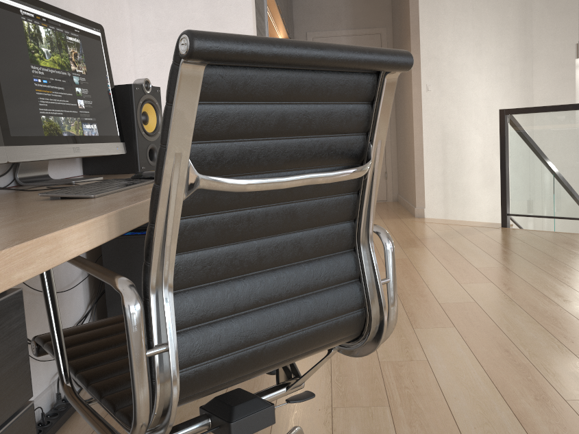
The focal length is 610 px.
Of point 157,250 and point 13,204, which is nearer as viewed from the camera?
point 157,250

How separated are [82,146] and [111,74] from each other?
1.31 feet

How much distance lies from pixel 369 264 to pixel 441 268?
2692mm

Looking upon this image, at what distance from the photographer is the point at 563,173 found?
15.5 ft

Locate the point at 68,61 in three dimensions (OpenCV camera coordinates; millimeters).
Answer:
(-682, -481, 1873)

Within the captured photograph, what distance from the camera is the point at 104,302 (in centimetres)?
249

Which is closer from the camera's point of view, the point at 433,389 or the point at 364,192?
the point at 364,192

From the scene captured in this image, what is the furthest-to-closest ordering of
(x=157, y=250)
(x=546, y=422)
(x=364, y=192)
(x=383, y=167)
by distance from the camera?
(x=383, y=167) → (x=546, y=422) → (x=364, y=192) → (x=157, y=250)

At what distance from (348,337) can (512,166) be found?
4274 mm

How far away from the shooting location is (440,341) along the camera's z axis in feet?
8.06

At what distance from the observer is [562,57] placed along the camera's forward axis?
7225 mm

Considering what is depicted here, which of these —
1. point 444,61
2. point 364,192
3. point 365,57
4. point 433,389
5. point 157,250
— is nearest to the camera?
point 157,250

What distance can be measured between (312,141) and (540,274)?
2862mm

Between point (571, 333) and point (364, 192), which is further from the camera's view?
point (571, 333)

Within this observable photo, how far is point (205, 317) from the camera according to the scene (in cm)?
96

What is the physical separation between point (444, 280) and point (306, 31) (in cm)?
476

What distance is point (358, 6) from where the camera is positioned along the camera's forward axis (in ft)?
23.9

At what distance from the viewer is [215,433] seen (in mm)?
1160

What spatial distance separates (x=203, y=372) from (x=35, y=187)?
1.00m

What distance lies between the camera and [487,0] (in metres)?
6.51

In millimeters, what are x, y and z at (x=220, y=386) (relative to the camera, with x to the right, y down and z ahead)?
(-111, 276, 999)

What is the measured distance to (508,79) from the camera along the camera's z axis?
22.6 feet

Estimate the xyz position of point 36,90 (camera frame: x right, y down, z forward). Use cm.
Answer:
(-70, -35, 168)
